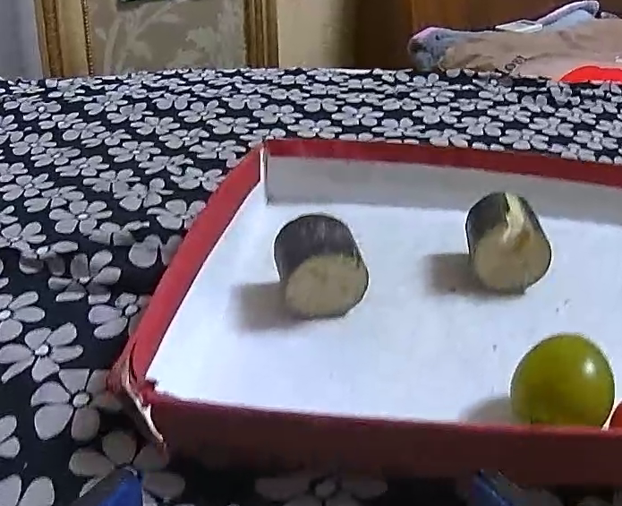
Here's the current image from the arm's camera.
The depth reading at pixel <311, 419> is 17.5 cm.
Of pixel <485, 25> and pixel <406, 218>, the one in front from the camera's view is pixel <406, 218>.
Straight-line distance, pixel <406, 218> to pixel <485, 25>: 115.8 cm.
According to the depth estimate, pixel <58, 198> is 38.6 cm from the camera.
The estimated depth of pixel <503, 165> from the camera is 33.8 cm.
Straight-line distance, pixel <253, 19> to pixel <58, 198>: 81.0 cm.
